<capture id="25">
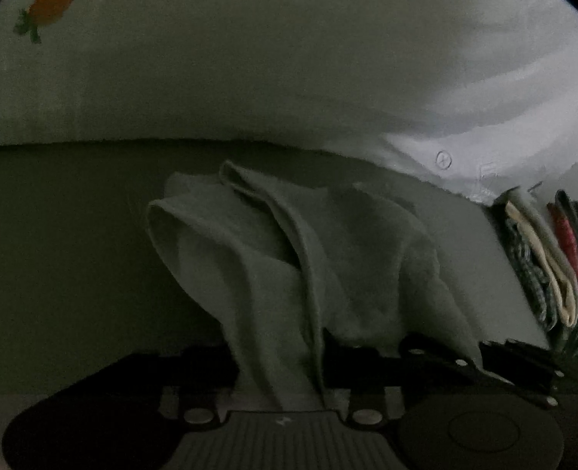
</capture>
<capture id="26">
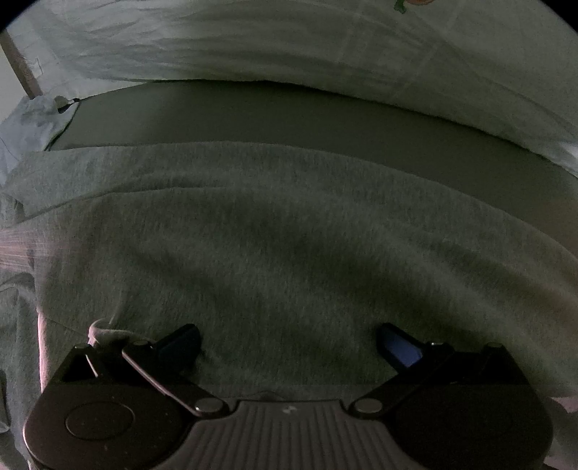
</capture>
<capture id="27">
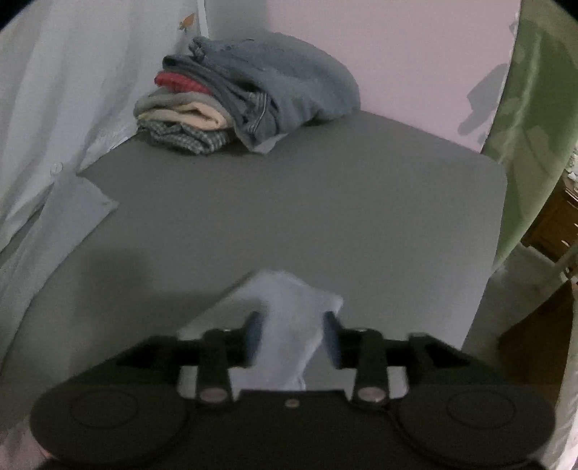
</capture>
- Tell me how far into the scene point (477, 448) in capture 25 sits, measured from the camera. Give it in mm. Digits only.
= 37
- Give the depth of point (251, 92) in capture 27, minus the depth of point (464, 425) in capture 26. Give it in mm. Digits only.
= 289
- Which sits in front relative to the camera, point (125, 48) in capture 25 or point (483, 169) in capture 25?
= point (125, 48) in capture 25
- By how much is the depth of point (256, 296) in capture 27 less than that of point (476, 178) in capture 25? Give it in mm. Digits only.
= 104
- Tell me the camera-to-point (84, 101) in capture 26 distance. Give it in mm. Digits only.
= 340
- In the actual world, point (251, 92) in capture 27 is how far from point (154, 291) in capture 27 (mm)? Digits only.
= 295
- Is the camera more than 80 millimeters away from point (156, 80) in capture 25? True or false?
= True.
